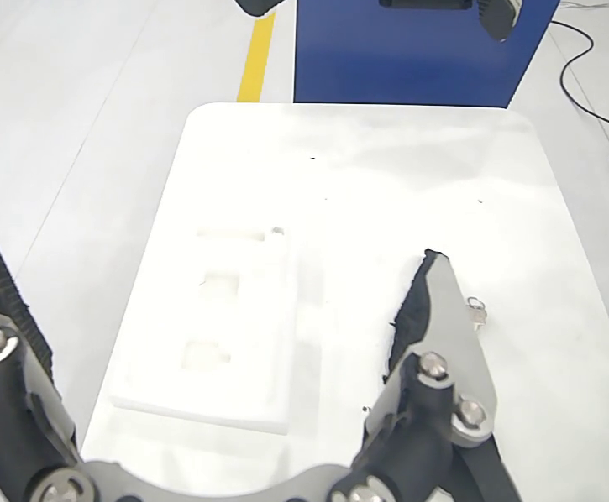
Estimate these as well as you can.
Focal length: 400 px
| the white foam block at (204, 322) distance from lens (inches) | 18.6 |
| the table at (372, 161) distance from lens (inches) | 26.9 |
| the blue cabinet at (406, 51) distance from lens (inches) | 29.0 |
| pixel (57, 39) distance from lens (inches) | 76.5 |
